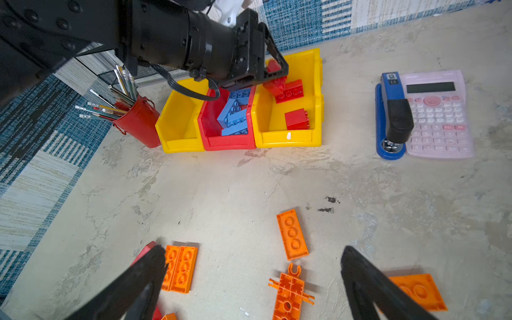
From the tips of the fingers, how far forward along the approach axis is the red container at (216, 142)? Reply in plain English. 295 millimetres more.
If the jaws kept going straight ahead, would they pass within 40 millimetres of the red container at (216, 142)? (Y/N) N
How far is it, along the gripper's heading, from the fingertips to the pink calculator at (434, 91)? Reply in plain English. 245 millimetres ahead.
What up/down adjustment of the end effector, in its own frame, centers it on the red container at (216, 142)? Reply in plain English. The gripper should go 59 millimetres down.
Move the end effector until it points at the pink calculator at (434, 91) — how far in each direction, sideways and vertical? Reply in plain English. About 302 millimetres right and 45 millimetres up.
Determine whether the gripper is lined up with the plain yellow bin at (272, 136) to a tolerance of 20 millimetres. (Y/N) N
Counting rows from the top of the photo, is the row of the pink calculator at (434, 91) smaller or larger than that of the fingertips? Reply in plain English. The row number is smaller for the pink calculator at (434, 91).
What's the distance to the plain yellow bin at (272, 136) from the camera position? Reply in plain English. It's 333 millimetres away.
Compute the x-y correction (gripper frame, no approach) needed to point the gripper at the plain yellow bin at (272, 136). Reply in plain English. You'd move 40 millimetres right and 29 millimetres down.
